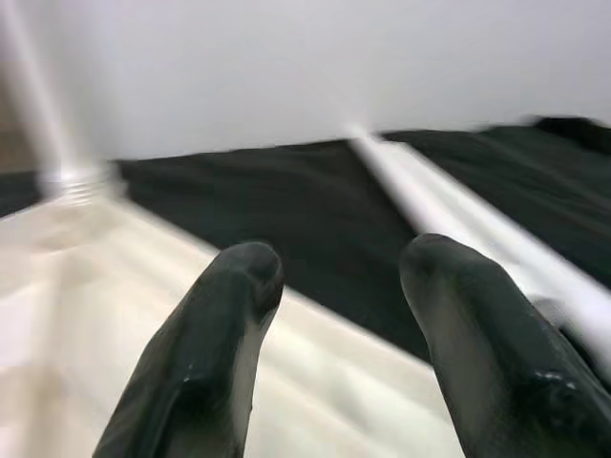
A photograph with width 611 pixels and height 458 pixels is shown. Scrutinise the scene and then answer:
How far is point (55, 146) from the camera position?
413mm

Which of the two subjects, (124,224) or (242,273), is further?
(124,224)

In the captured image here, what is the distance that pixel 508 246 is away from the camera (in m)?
0.325

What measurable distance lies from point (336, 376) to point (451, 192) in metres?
0.249

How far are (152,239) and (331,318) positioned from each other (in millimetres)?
207

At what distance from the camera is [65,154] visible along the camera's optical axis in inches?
16.46

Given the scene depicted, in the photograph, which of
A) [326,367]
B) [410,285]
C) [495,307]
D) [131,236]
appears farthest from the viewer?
[131,236]

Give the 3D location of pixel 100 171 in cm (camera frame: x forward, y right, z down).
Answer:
(43.5, -23.7, -6.6)

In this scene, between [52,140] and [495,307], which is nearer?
[495,307]

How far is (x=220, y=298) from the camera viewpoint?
0.227 feet

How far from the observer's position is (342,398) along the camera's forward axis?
227 mm

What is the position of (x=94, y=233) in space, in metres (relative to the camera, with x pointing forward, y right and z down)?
(0.389, -0.219, 0.004)

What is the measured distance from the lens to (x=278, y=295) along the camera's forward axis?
0.303 ft

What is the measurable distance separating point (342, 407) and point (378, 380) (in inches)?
1.05

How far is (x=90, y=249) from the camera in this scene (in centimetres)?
36.1

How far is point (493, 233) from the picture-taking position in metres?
0.343

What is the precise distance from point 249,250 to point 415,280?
0.040 m
